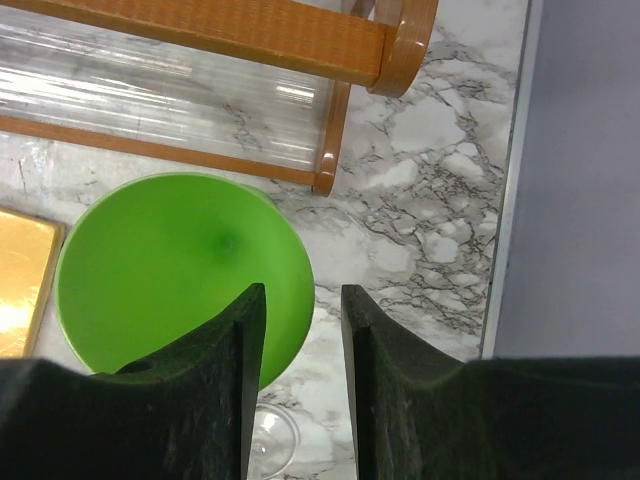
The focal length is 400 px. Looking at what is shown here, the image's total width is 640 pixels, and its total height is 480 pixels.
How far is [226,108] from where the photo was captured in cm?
27.8

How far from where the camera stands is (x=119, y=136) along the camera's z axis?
0.25m

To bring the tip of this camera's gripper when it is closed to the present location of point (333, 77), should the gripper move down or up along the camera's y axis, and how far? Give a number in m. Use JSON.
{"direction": "up", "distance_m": 0.076}

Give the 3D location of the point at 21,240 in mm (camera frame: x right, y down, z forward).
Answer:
(-202, -1, 261)

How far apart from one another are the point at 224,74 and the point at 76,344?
21.0cm

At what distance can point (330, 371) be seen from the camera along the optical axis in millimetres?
318

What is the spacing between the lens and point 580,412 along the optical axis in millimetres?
32

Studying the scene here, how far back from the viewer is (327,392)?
320mm

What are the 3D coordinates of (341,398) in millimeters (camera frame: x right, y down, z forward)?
(16, 129, 323)

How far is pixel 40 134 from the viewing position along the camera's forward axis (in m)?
0.25

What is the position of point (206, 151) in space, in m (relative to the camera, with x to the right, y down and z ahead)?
(-0.082, -0.064, 0.280)

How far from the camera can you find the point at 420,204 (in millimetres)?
307

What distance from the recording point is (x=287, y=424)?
1.049 feet

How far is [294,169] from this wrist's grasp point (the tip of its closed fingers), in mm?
141

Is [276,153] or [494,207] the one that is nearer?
[276,153]

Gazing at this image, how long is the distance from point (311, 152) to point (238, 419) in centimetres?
22.1

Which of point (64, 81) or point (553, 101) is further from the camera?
point (553, 101)

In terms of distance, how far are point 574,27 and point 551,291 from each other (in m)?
0.20

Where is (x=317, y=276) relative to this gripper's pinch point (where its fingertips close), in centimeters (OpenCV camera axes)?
(0.3, 0.8, 15.6)

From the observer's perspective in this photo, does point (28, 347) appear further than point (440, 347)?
No

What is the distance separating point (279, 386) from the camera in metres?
0.31

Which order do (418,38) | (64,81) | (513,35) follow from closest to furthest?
(418,38), (64,81), (513,35)

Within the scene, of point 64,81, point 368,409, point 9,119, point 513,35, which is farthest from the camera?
point 513,35

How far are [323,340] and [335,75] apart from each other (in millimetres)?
223

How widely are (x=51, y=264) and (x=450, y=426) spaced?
30.2 cm

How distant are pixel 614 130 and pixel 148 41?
32.5 cm

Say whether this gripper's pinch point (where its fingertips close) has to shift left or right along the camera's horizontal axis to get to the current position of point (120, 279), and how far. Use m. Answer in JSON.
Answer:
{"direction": "left", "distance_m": 0.065}
